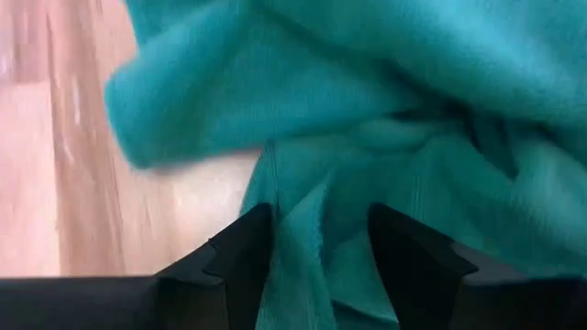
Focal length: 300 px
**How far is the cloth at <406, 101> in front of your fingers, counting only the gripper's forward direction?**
1.9 cm

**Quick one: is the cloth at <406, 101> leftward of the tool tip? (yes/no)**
No

